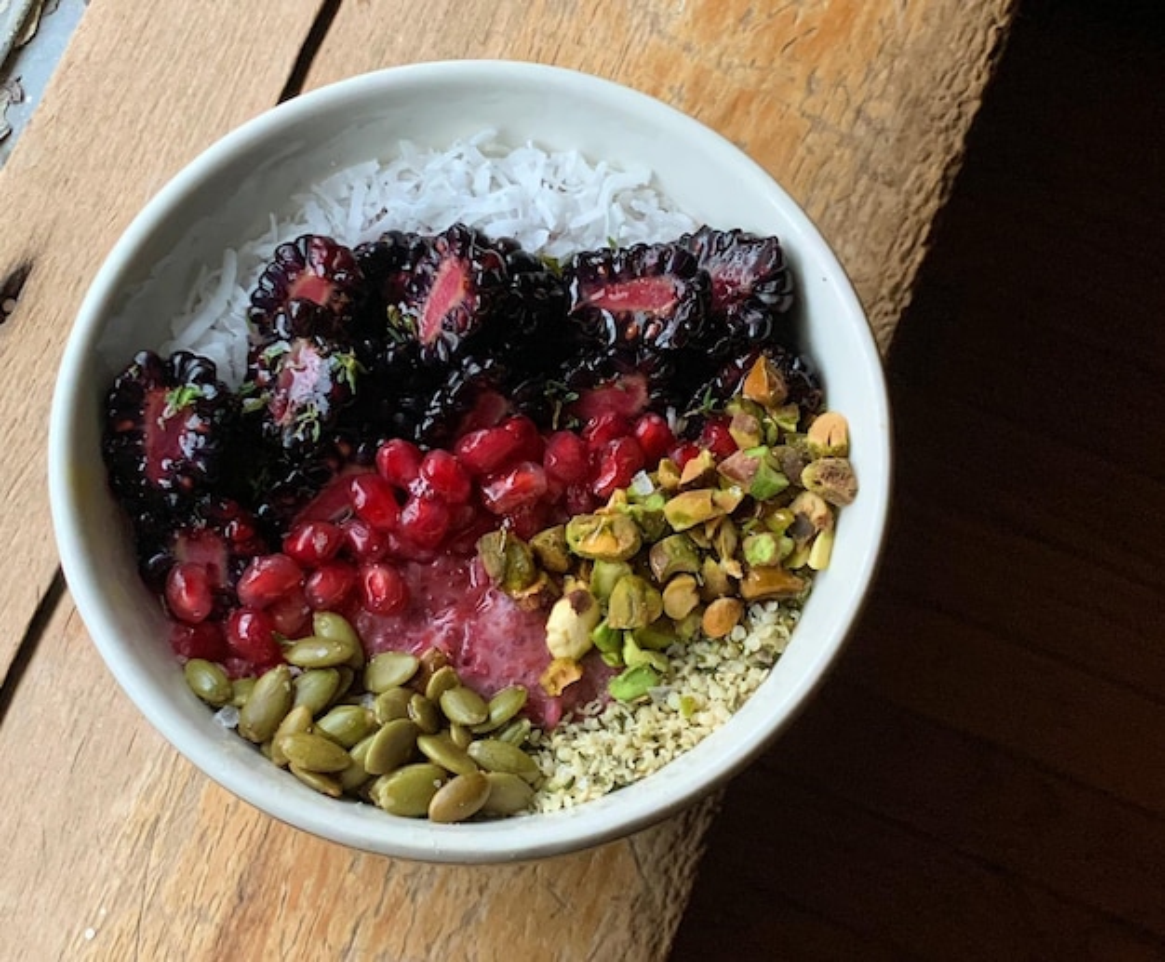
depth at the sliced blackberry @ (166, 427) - 35.8 cm
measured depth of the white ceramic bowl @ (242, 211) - 37.8 cm
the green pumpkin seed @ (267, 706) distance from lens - 35.2 cm
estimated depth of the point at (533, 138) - 39.0 cm
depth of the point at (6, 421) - 39.3 cm
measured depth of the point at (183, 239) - 37.1 cm
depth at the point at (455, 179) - 38.6 cm
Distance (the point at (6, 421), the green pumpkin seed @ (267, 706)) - 8.5 cm
